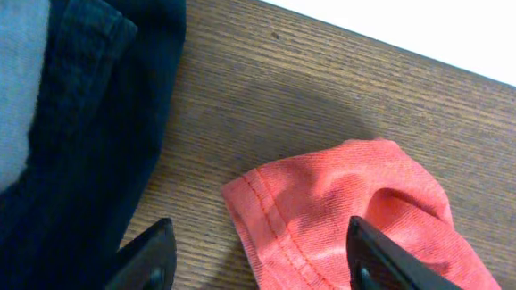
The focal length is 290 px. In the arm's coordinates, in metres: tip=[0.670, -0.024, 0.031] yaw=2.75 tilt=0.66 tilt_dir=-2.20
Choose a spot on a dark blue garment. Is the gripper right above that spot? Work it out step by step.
Dark blue garment: pixel (61, 214)
Where the gripper would land: (250, 223)
Offset right in the image ≈ -0.063 m
Offset up in the image ≈ 0.005 m
Image right, in the arm's axes = (cos(yaw), sin(yaw)) = (cos(2.75), sin(2.75)) = (-0.924, 0.382)
Image up, in the arm's axes = (-sin(yaw), cos(yaw)) = (-0.382, -0.924)
Move = offset right × image right + offset up × image up = -0.063 × (-0.924, 0.382) + 0.005 × (-0.382, -0.924) = (0.056, -0.029) m
Goal = tip + move = (0.670, -0.024) + (0.056, -0.029) = (0.726, -0.053) m
Length of the move = √(0.056² + (-0.029)²) = 0.063 m
Lined up (within 0.02 m)? 0.063 ≥ 0.02, so no
